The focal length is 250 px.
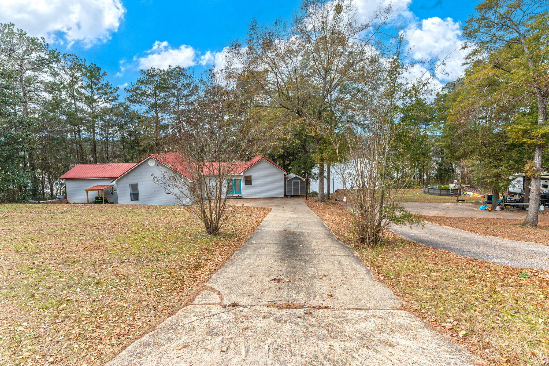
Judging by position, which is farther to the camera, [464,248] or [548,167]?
[548,167]

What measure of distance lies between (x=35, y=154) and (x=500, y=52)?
36039 mm

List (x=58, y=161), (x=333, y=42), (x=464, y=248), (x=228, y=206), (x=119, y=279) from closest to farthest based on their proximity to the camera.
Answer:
(x=119, y=279)
(x=464, y=248)
(x=228, y=206)
(x=333, y=42)
(x=58, y=161)

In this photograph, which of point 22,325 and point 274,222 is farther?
point 274,222

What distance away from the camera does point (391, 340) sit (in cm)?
294

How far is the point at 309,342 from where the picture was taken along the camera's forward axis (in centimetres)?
290

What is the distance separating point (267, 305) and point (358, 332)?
1.40 meters

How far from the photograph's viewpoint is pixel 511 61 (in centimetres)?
1141

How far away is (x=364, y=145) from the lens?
23.1 ft

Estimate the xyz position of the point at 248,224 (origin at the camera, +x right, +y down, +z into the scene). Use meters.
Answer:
(-1.17, 1.84, 10.94)

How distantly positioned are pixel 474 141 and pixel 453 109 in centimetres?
457

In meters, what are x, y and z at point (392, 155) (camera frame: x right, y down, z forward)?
(3.85, -0.90, 8.05)

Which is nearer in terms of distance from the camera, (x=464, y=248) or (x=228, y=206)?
(x=464, y=248)

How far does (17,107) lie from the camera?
18672mm

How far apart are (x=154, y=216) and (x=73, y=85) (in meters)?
23.1

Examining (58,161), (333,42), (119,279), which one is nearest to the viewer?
(119,279)

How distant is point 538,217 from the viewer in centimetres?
1489

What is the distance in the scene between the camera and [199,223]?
10539 mm

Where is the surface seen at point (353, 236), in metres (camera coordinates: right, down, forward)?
(2.60, 1.76, 8.09)

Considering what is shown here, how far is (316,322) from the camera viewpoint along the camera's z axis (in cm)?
333

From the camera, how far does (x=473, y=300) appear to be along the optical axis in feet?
12.5

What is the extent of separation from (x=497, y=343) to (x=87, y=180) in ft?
96.8

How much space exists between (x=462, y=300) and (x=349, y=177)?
3946 mm
